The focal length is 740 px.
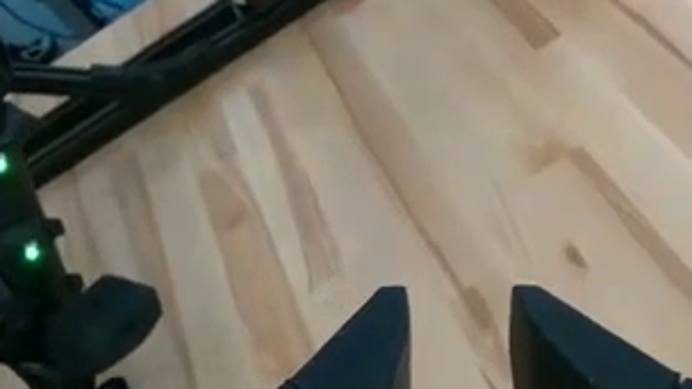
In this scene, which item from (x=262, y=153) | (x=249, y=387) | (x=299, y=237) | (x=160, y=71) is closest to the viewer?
(x=249, y=387)

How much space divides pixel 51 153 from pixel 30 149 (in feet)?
0.101

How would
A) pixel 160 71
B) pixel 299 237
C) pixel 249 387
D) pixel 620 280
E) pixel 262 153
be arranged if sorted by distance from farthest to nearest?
pixel 160 71 > pixel 262 153 > pixel 299 237 > pixel 249 387 > pixel 620 280

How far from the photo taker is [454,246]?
483 millimetres

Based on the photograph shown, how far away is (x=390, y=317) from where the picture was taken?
0.093m

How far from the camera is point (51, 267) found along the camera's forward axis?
1.552ft

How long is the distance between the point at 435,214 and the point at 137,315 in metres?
0.201

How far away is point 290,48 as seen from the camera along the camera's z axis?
2.236 ft

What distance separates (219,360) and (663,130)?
33.3 centimetres

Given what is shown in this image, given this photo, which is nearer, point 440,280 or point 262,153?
point 440,280

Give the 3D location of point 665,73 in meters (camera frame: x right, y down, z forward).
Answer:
(0.215, -0.081, 0.483)

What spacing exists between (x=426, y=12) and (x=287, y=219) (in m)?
0.215

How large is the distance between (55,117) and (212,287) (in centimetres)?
30.5

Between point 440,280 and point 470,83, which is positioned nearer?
point 440,280

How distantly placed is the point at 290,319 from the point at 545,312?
0.429m

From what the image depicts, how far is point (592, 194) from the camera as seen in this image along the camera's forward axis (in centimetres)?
45.8

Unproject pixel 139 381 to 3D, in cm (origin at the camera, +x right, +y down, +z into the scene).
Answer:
(-14.6, 13.3, 54.1)

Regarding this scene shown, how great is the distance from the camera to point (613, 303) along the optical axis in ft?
1.356

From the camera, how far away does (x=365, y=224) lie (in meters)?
0.529

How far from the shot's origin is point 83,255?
0.649 metres

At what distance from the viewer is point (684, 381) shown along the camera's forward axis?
72mm

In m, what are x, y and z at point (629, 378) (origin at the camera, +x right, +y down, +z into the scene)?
(0.029, 0.019, 0.073)

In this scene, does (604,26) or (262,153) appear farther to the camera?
(262,153)
